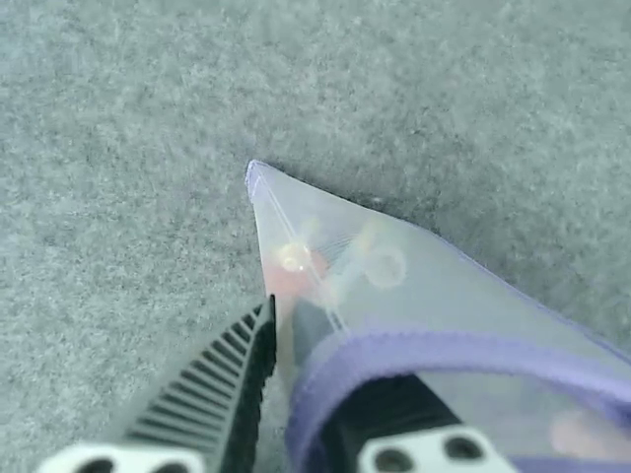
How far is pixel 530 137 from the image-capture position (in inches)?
12.82

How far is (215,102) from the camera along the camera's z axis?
0.285m

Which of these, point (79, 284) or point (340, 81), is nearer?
point (79, 284)

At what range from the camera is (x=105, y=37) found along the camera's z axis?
276mm

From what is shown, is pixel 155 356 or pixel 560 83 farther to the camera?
pixel 560 83

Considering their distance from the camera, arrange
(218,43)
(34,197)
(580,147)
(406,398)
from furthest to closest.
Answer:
1. (580,147)
2. (218,43)
3. (34,197)
4. (406,398)

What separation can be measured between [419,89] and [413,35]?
0.126ft

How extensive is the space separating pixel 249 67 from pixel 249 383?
0.791 feet

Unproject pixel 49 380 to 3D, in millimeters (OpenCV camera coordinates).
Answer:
(-151, 83, 256)

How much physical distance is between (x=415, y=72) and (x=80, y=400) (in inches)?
11.77

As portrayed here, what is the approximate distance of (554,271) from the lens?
0.321 meters

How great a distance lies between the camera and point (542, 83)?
33.1 cm

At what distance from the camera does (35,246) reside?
260mm

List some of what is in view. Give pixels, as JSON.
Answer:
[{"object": "translucent pouch", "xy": [414, 286]}]

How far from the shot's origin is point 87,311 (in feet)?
0.860

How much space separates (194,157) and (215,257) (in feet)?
0.212

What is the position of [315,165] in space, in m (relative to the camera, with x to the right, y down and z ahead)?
(0.001, -0.047, 0.294)

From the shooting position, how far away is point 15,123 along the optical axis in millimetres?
263
